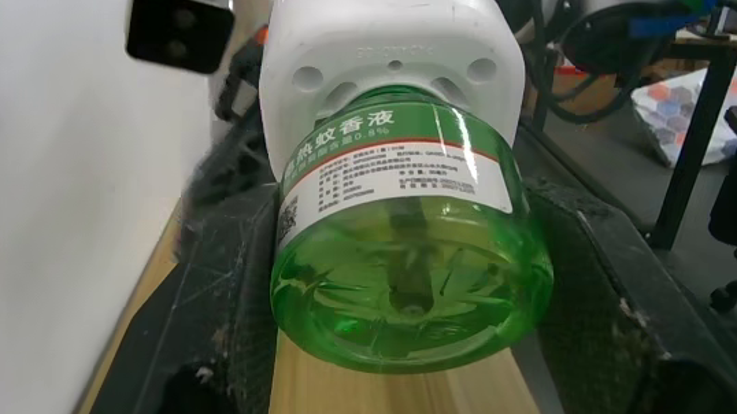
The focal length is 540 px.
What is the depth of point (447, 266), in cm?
7.2
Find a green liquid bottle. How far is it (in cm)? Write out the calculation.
Position in the image: (413, 266)
Opposite edges: (278, 229), (537, 229)
Apparent span = 537 - 278 = 259 px
True span ~ 3.6 cm
Distance = focal length * true span / apparent span = 540 * 3.6 / 259 = 7.5 cm
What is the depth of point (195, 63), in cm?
20.1
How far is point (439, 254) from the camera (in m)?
0.070
